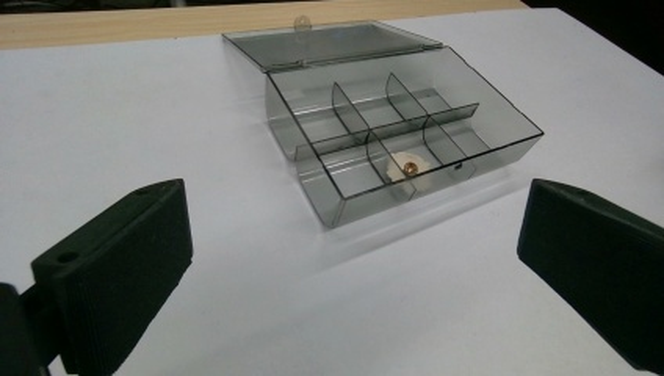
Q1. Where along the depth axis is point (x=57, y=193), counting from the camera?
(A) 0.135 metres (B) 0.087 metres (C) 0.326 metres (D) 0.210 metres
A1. (D) 0.210 metres

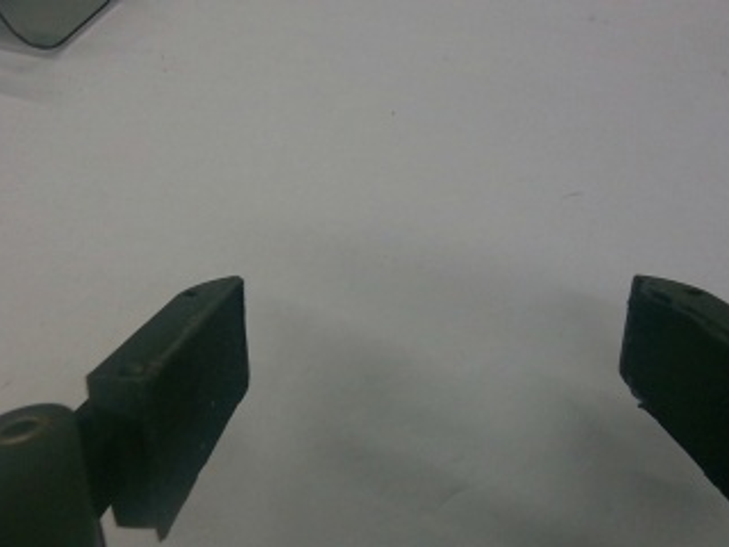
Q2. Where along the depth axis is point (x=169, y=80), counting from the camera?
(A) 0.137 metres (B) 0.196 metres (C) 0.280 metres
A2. (B) 0.196 metres

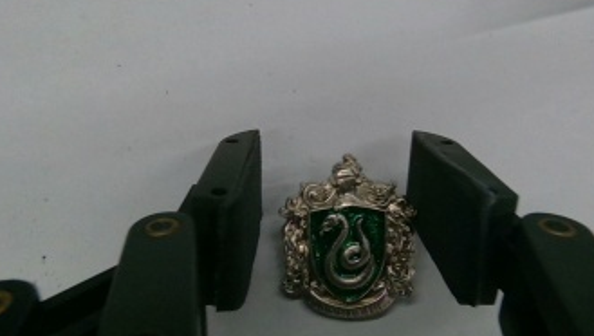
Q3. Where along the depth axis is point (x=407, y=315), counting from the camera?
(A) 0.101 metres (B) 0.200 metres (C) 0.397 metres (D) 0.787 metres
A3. (A) 0.101 metres

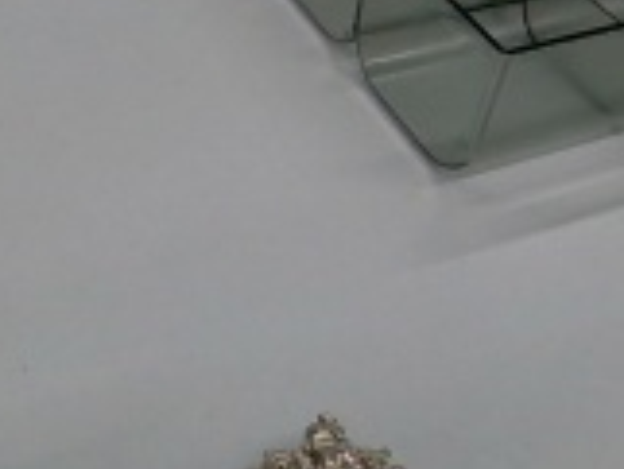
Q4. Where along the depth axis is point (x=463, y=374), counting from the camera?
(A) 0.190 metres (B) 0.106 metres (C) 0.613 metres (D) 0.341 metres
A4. (A) 0.190 metres

